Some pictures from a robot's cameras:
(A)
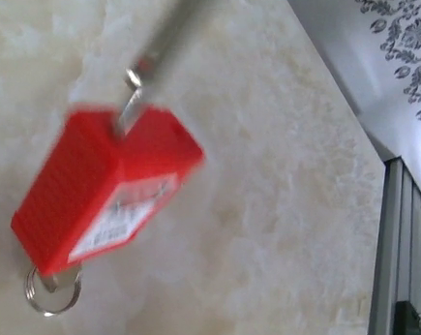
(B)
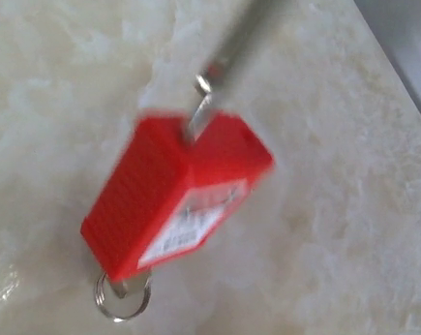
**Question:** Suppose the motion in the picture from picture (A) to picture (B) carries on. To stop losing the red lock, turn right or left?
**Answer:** right

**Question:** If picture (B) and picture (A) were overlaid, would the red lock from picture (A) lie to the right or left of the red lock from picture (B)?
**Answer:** left

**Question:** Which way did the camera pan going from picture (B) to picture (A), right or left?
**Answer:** right

